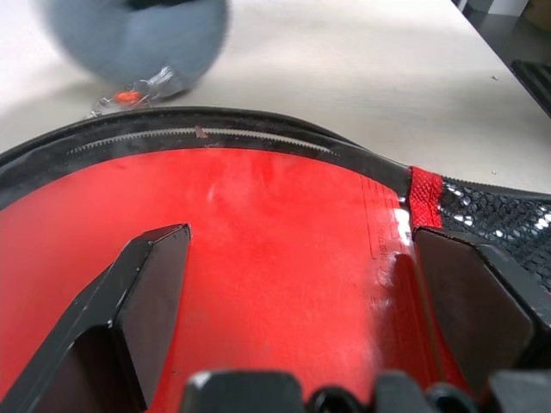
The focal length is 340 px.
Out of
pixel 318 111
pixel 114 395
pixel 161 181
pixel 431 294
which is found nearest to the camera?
pixel 114 395

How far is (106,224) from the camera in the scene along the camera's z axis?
110mm

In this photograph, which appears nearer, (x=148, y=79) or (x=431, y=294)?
(x=431, y=294)

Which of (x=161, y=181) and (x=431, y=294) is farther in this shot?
(x=161, y=181)

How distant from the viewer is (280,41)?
244 mm

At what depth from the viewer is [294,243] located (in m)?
0.109

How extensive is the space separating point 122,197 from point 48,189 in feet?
0.085

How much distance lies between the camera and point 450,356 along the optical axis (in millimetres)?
81

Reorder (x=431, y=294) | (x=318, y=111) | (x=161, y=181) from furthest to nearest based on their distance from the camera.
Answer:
(x=318, y=111) > (x=161, y=181) > (x=431, y=294)

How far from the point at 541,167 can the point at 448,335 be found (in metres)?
0.127

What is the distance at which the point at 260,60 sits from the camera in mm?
220

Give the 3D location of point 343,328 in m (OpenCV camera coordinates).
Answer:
(0.019, 0.033, 0.092)

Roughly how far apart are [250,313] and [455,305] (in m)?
0.052

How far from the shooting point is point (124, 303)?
61 millimetres

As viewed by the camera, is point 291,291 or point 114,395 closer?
point 114,395

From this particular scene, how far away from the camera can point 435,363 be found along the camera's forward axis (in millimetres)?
85

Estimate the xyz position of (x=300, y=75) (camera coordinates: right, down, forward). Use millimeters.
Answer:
(16, -83, 211)

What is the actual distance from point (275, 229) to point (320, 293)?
0.026m

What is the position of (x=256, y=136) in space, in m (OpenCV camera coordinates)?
(-0.007, -0.029, 0.136)

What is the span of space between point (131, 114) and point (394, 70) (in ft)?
0.562

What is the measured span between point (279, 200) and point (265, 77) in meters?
0.116

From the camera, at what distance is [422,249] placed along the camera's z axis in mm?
98

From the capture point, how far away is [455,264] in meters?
0.080
